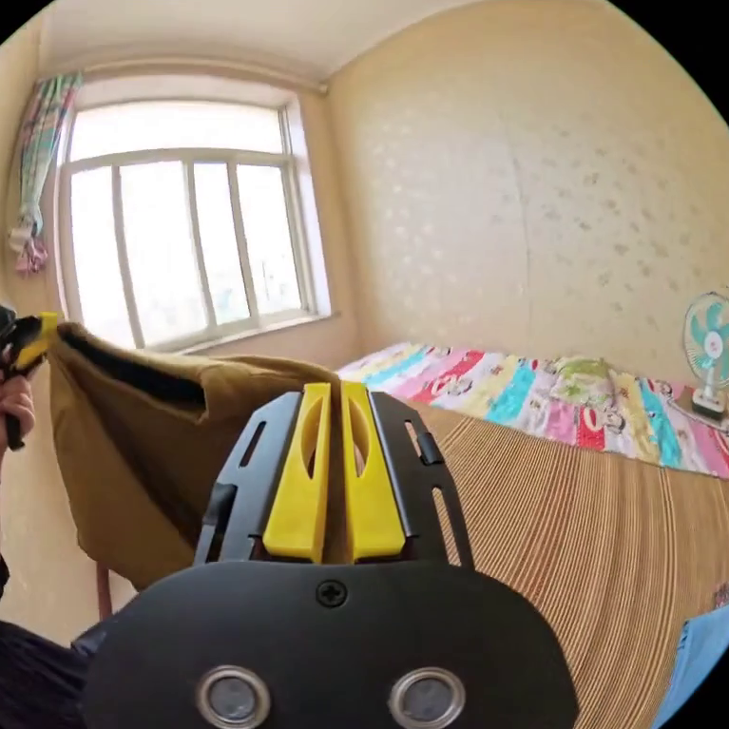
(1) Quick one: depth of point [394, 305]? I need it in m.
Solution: Maybe 2.398 meters.
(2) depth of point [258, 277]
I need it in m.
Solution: 2.255 meters, roughly.
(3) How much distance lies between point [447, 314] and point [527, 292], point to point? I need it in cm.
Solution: Around 65.0 centimeters, point to point.
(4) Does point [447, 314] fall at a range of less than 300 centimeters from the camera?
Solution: yes
